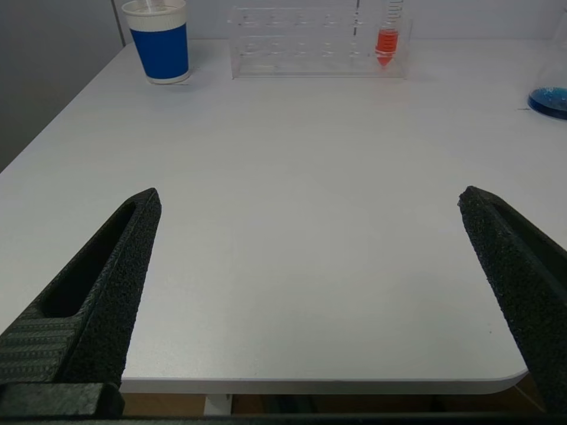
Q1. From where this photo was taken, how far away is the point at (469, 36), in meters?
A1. Approximately 0.657 meters.

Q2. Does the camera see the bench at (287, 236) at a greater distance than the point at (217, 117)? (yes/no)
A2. no

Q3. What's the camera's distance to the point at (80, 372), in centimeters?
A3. I'd estimate 7.0 centimeters.

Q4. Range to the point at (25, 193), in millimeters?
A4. The camera is 333 millimeters from the point at (25, 193).

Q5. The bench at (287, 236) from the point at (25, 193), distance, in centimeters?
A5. Somewhere around 23.7 centimeters.

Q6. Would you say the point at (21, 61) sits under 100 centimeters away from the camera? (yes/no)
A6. yes

